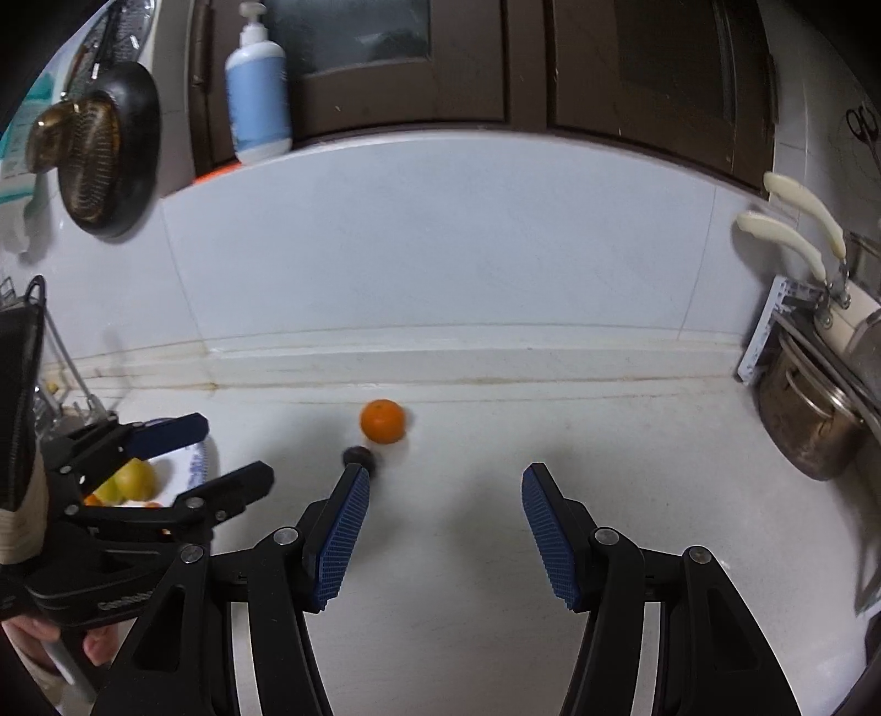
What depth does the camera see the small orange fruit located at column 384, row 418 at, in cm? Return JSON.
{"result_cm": 28.9}
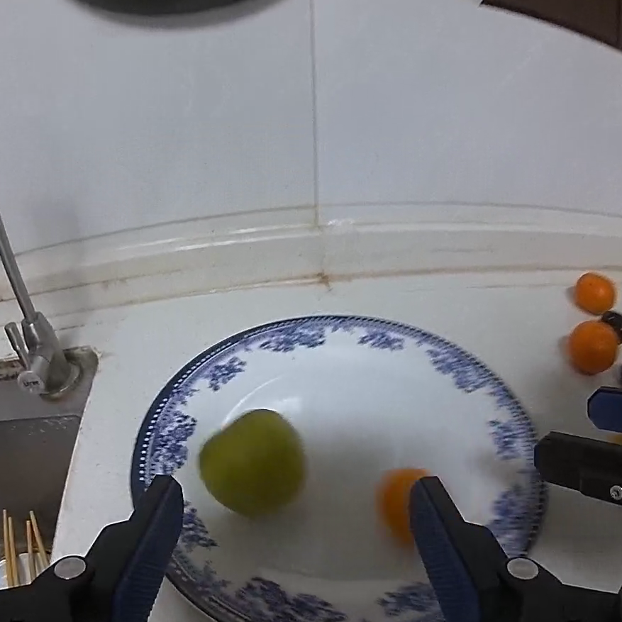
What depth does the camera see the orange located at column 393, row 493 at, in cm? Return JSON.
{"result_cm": 18.2}
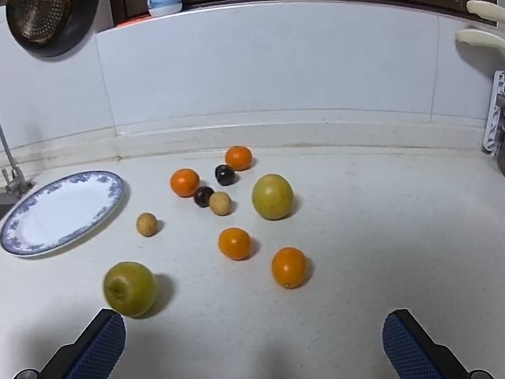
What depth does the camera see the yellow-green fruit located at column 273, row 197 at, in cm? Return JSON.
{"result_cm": 34.2}
